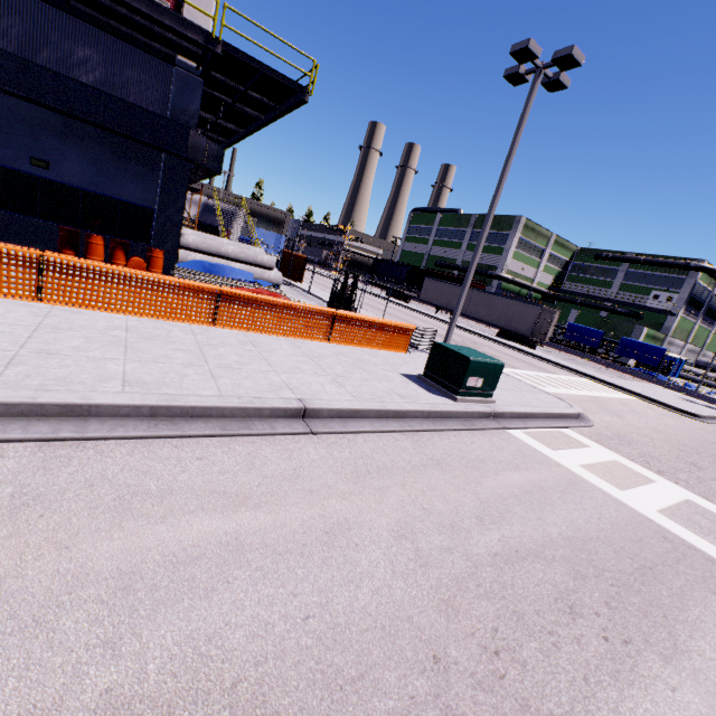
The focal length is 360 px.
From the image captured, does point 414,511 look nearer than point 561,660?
No

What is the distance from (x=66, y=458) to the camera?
12.1ft

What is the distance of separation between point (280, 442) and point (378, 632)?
279 centimetres

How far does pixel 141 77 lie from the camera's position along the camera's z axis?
12727 millimetres

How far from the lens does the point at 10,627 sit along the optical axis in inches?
86.4

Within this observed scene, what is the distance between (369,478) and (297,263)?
22498 millimetres

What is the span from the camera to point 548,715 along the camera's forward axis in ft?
8.40

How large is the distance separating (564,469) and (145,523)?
7.15 m

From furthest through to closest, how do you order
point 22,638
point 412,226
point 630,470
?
point 412,226 > point 630,470 > point 22,638

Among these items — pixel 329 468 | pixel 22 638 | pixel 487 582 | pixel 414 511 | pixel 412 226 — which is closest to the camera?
pixel 22 638

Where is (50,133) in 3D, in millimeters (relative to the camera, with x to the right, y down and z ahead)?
(-10367, -7573, 12086)

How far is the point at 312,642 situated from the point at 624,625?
10.5 feet

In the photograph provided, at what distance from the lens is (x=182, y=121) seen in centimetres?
1356

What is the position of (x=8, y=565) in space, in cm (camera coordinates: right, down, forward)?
(-247, 147, 253)

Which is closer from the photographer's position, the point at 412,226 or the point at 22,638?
the point at 22,638

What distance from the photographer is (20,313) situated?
6332 mm

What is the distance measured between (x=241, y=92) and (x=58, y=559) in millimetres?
16784

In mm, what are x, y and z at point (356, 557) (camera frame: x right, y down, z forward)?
(-16, 1933, 3465)

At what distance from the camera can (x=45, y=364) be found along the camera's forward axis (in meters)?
4.86

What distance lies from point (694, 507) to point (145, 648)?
931 cm

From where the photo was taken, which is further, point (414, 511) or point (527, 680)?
point (414, 511)

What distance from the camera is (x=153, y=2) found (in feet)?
32.8

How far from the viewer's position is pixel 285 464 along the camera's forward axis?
15.2ft
